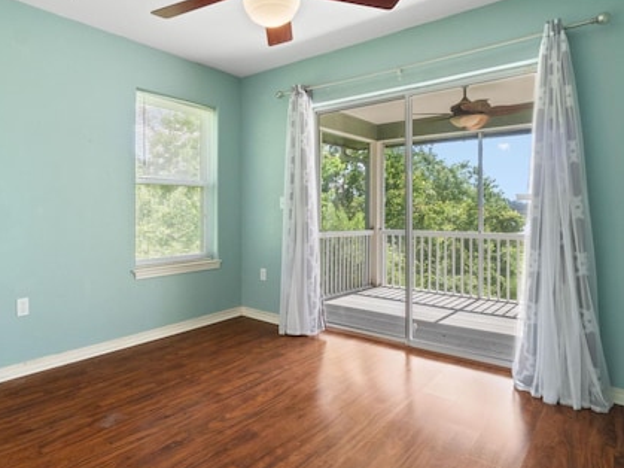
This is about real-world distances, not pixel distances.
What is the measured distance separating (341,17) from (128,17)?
5.07 ft

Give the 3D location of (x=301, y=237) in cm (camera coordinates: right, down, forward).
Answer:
(-12, 3, 377)

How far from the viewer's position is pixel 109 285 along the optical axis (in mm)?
3116

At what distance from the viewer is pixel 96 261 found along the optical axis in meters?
3.02

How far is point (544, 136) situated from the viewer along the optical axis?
269cm

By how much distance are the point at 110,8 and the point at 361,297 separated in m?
4.00

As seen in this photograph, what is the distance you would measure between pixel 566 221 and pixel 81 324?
10.8 ft

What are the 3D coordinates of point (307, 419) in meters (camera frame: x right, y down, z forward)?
(-0.04, 0.99, 2.29)

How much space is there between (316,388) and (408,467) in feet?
2.80

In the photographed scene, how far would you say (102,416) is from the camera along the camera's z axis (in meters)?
2.17

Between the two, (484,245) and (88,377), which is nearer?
(88,377)

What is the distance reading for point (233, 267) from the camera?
4.25 metres

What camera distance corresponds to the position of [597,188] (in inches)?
106

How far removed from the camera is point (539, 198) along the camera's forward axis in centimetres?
272

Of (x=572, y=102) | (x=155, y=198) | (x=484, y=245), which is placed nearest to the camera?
(x=572, y=102)

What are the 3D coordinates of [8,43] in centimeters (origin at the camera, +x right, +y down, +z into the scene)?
(-201, -125, 243)

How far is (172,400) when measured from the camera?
240cm

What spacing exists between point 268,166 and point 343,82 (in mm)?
1079

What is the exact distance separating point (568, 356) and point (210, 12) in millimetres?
3110

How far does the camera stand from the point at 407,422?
2.33m

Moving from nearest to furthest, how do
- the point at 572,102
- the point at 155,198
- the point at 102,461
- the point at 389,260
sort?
the point at 102,461, the point at 572,102, the point at 155,198, the point at 389,260

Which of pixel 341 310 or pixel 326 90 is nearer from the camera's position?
pixel 326 90
